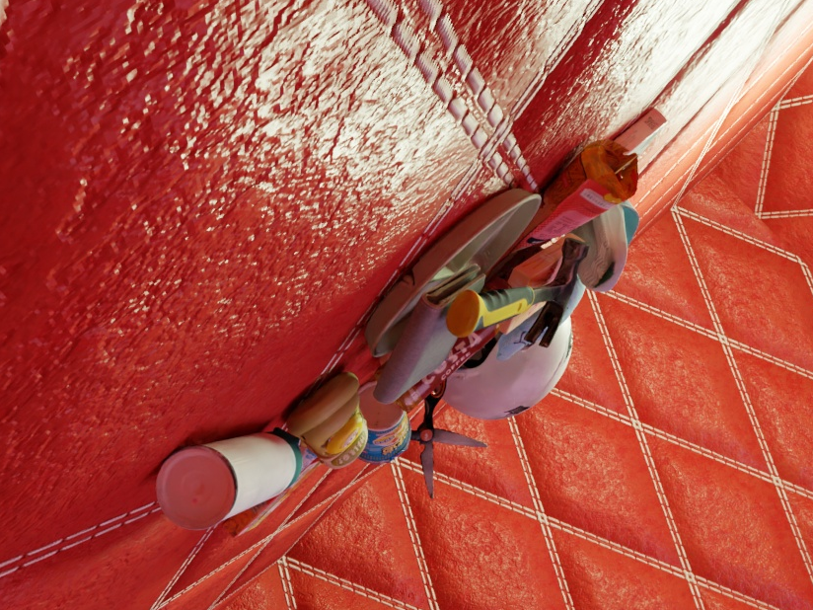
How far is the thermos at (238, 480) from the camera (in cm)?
82.0
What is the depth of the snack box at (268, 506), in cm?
128.7
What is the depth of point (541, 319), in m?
1.194
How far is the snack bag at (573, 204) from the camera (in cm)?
104.3
